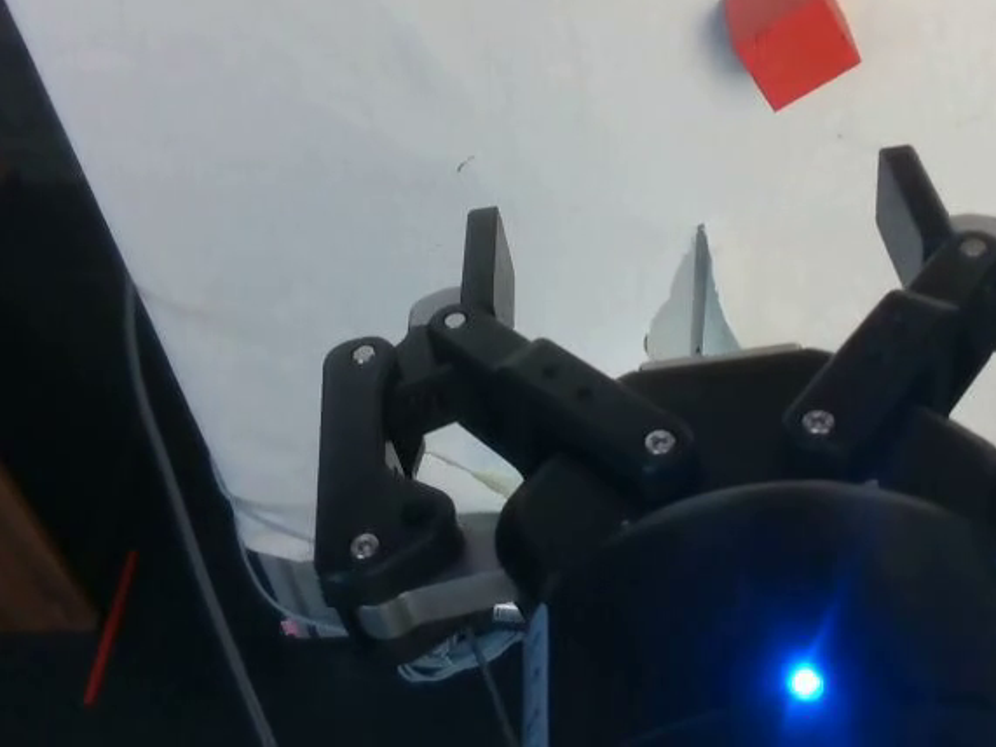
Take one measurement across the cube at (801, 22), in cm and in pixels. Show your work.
Actual span ~ 5.4 cm
Edges: (739, 58), (837, 2)
Span in the image = sqrt((837 - 739)**2 + (58 - 2)**2) = 113 px
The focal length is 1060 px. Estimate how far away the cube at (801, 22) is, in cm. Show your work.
Depth = focal length * actual span / span in the image = 1060 * 5.4 / 113 = 50.7 cm
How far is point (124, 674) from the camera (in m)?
1.078
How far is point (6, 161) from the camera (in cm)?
153.1
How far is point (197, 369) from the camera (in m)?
0.785
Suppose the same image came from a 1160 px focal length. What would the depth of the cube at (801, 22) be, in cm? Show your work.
Depth = focal length * actual span / span in the image = 1160 * 5.4 / 113 = 55.4 cm
